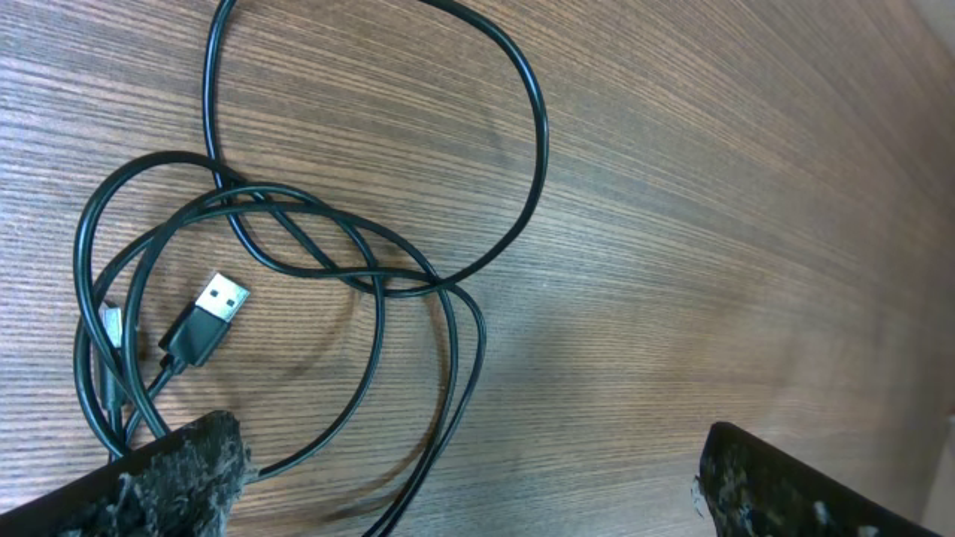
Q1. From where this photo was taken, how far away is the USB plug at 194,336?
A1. 15.6 cm

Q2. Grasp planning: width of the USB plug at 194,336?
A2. 1.5 cm

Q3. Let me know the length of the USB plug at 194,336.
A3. 3.2 cm

